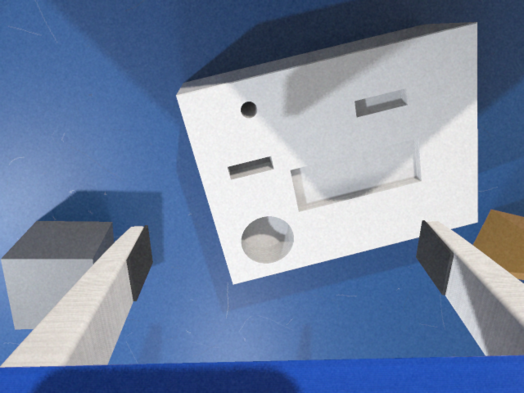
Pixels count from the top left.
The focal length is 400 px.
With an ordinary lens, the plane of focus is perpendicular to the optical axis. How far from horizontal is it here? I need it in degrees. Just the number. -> 23
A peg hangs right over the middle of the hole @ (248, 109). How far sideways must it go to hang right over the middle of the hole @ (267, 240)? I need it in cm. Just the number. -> 7
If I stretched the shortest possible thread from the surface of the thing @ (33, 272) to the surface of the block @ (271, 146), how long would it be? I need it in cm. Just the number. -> 7
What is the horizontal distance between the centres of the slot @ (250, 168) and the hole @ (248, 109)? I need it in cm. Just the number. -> 3
